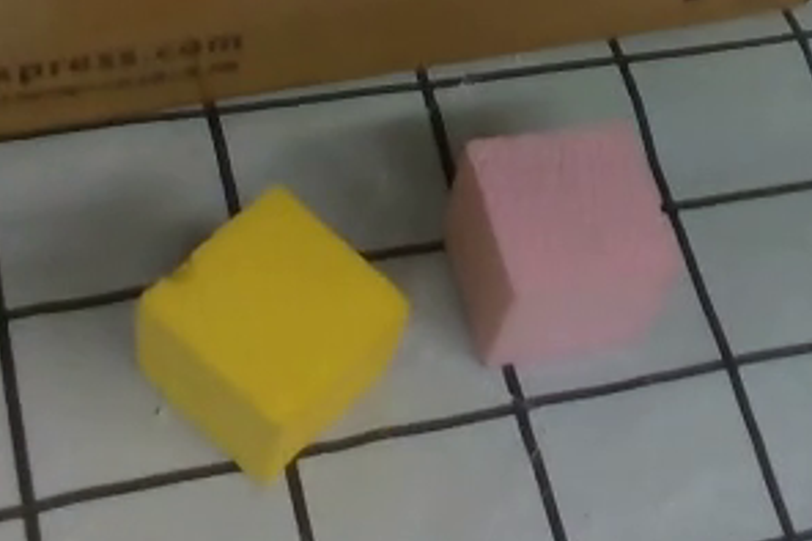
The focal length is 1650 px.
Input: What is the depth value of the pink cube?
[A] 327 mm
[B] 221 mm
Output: [A] 327 mm
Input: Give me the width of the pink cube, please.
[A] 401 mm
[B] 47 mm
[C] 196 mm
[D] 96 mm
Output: [B] 47 mm
